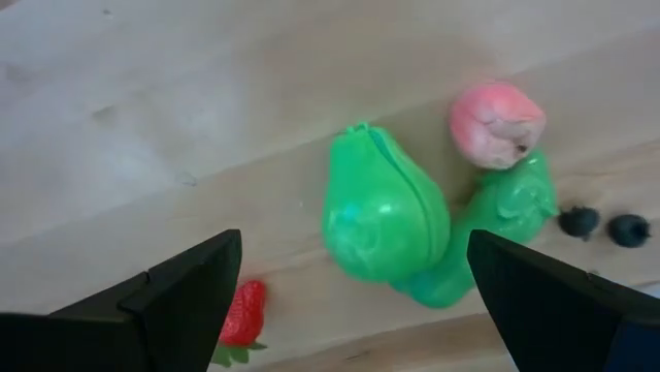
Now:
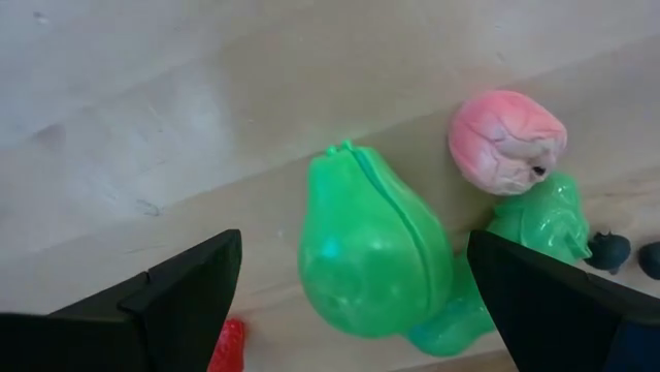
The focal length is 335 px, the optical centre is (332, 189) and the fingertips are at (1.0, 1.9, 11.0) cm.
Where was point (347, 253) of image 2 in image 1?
[364, 214]
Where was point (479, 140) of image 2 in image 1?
[473, 122]
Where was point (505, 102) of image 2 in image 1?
[496, 92]
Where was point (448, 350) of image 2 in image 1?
[441, 303]
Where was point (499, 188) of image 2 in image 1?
[488, 162]
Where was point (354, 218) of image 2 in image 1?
[370, 186]
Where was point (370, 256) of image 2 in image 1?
[383, 218]
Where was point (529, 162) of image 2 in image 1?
[514, 141]
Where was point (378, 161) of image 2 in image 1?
[390, 140]
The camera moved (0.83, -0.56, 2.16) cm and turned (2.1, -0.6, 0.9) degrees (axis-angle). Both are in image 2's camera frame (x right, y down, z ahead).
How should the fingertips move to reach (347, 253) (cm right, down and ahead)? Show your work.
Same point in image 1: (364, 214)
Lens distortion: small
Corrected for the turn = (364, 214) rotated by (-2.1, 0.6, -0.9) degrees = (368, 226)
Shift in y = 226 - 253 = -27 px
Pixels from centre = 226 - 189 = 37 px
Depth = (focal length · move down - pixels from centre · move ahead) / shift = (335 · (-0.56) - 37 · 2.16) / (-27) = (-187.6 - 79.92) / (-27) = -267.52 / (-27) = 9.9 cm
Right of the camera = (x - centre x) · depth / focal length = (347 - 332) · 9.9 / 335 = 0.4 cm
Down from the camera = (y - centre y) · depth / focal length = (253 - 189) · 9.9 / 335 = 1.9 cm
From the fingertips = (right, down, depth) - fingertips = (0.4, 1.9, 9.9) - (1.0, 1.9, 11.0) = (-0.6, 0.0, -1.1) cm
Between the fingers? yes
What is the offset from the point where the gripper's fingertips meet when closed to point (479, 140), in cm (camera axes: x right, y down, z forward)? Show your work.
Same point in image 1: (473, 122)
Lens distortion: small
Corrected for the turn = (473, 122) rotated by (-2.1, 0.6, -0.9) degrees = (475, 132)
Shift in y = 132 - 140 = -8 px, too small to triangulate
Estimated depth ≈ 9.5 cm
Right of the camera = (x - centre x) · depth / focal length = (479 - 332) · 9.5 / 335 = 4.2 cm
Down from the camera = (y - centre y) · depth / focal length = (140 - 189) · 9.5 / 335 = -1.4 cm
From the fingertips = (right, down, depth) - fingertips = (4.2, -1.4, 9.5) - (1.0, 1.9, 11.0) = (3.2, -3.3, -1.5) cm
Between the fingers? no
